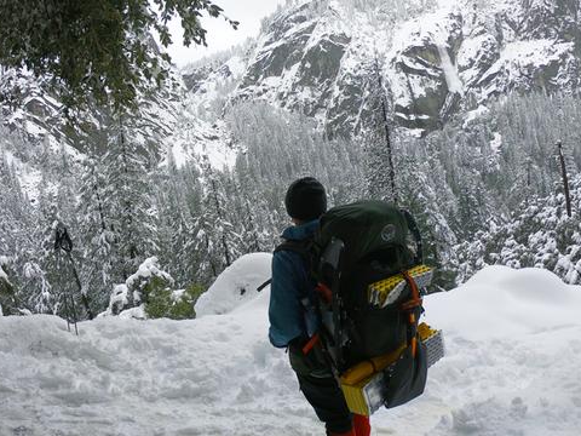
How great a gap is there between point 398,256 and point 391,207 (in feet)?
0.98

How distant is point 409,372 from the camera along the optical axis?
3519mm

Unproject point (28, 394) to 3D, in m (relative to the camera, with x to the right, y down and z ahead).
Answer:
(-2.73, 1.84, 5.76)

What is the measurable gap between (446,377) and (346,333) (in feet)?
10.2

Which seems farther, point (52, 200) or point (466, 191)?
point (466, 191)

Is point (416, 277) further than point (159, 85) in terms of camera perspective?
No

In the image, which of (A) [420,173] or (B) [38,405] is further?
(A) [420,173]

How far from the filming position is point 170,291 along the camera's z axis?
15.2 meters

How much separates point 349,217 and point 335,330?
66 cm

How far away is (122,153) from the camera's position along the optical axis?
1053 inches

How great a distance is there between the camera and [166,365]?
22.1 ft

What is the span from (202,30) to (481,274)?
6.09 m

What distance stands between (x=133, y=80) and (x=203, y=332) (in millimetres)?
3737

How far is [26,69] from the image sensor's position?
540 cm

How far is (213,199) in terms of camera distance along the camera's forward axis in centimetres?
3818

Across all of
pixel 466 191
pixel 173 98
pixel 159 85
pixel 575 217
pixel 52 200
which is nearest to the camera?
pixel 159 85

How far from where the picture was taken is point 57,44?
187 inches

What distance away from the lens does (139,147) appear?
27.7m

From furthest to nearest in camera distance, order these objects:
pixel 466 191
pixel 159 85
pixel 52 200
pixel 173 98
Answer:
pixel 466 191
pixel 52 200
pixel 173 98
pixel 159 85

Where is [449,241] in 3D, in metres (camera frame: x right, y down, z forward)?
(9.23, 1.37, 33.66)

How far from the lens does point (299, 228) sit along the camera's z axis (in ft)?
12.1

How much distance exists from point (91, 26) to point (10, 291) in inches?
343

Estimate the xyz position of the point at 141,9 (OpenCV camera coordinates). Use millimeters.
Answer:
(-1328, -1856, 4968)
